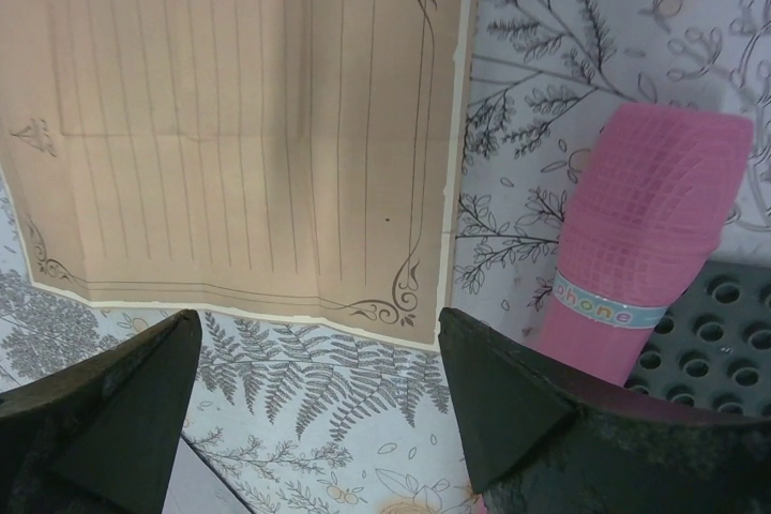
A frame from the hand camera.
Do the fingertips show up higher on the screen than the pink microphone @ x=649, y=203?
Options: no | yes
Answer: no
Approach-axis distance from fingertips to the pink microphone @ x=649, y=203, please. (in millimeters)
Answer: 21 millimetres.
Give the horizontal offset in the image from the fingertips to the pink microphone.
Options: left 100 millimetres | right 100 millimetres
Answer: right 100 millimetres
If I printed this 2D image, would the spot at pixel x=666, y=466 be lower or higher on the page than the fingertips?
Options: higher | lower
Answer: lower
